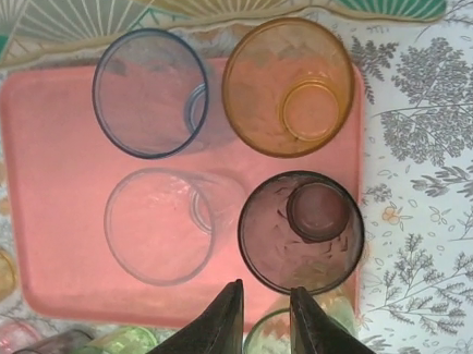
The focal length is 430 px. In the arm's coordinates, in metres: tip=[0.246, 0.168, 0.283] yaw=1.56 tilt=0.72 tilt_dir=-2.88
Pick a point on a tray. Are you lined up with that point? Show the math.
Tray: at (64, 167)
Going straight down, the gripper lands at: (333, 213)
Error right in the picture ≈ -0.288 m
Error up in the picture ≈ 0.039 m
Picture right, in the arm's axes = (cos(yaw), sin(yaw)) = (cos(1.56), sin(1.56)) = (0.011, 1.000)
Picture up, in the arm's axes = (-sin(yaw), cos(yaw)) = (-1.000, 0.011)
Move = error right * picture right + error up * picture up = -0.288 * (0.011, 1.000) + 0.039 * (-1.000, 0.011) = (-0.042, -0.288) m
New position = tip + move = (0.246, 0.168) + (-0.042, -0.288) = (0.204, -0.120) m
Length of the move = sqrt((-0.042)^2 + (-0.288)^2) = 0.291 m
Lined up (within 0.02 m)? 0.291 >= 0.02, so no
